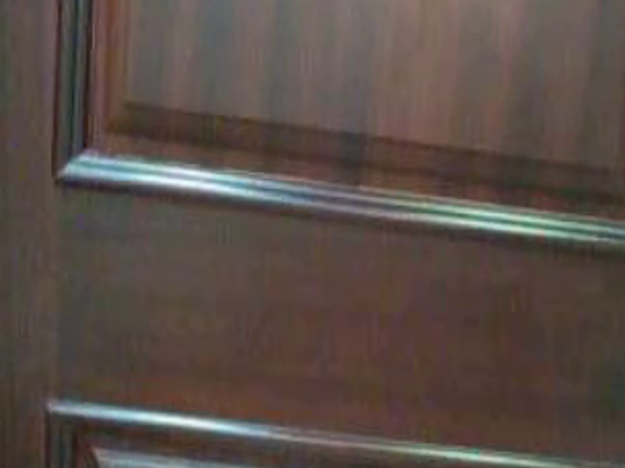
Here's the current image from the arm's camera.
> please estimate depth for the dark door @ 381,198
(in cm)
46.7 cm
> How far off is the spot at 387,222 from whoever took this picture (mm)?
467 mm
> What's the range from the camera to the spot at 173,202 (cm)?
47.9 cm
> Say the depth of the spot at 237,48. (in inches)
18.5 in
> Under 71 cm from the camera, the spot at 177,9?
yes
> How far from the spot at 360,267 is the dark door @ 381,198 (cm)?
3.9 cm
